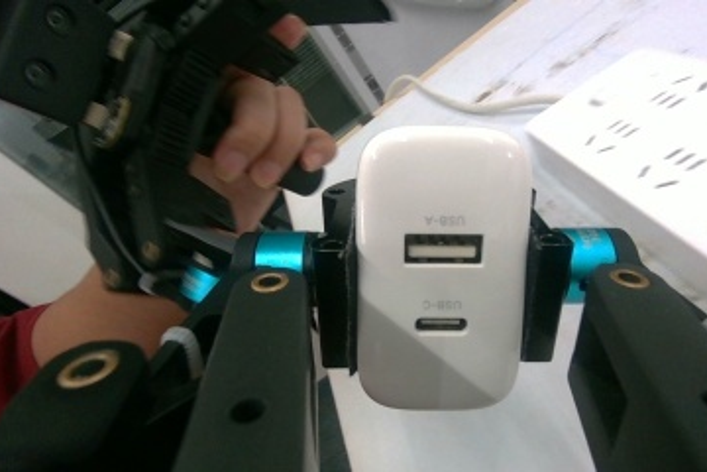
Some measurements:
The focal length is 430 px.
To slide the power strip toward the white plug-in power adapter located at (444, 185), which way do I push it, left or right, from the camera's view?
left
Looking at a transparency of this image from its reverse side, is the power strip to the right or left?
left
